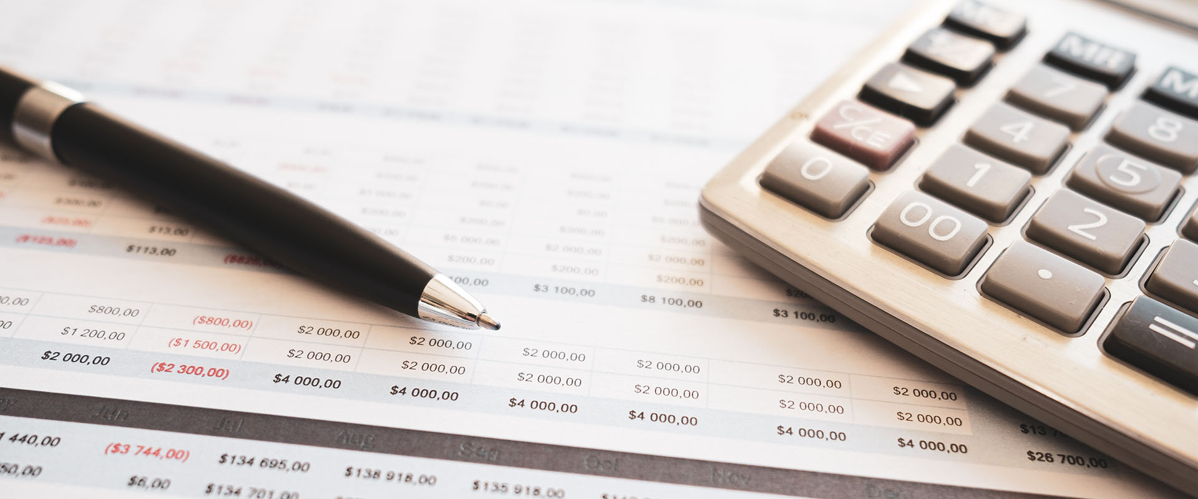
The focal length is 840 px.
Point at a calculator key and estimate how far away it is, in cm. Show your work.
Location: (931, 232)
Opposite edges: (880, 217), (981, 248)
Apparent size = √((981 − 880)² + (248 − 217)²) = 106 px
Real size ≈ 1.2 cm
Distance = focal length × real size ÷ apparent size = 840 × 1.2 ÷ 106 = 9.5 cm
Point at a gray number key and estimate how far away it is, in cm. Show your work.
Location: (1087, 231)
Opposite edges: (1033, 216), (1138, 247)
Apparent size = √((1138 − 1033)² + (247 − 216)²) = 109 px
Real size ≈ 1.3 cm
Distance = focal length × real size ÷ apparent size = 840 × 1.3 ÷ 109 = 10.0 cm
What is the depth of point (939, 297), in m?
0.09
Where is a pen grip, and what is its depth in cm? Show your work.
Location: (241, 207)
Opposite edges: (58, 121), (420, 290)
Apparent size = √((420 − 58)² + (290 − 121)²) = 400 px
Real size ≈ 5.1 cm
Distance = focal length × real size ÷ apparent size = 840 × 5.1 ÷ 400 = 10.7 cm
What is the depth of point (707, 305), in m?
0.11
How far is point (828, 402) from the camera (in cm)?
9.7
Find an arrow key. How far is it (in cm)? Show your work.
Location: (910, 92)
Opposite edges: (865, 84), (951, 101)
Apparent size = √((951 − 865)² + (101 − 84)²) = 88 px
Real size ≈ 1.2 cm
Distance = focal length × real size ÷ apparent size = 840 × 1.2 ÷ 88 = 11.5 cm
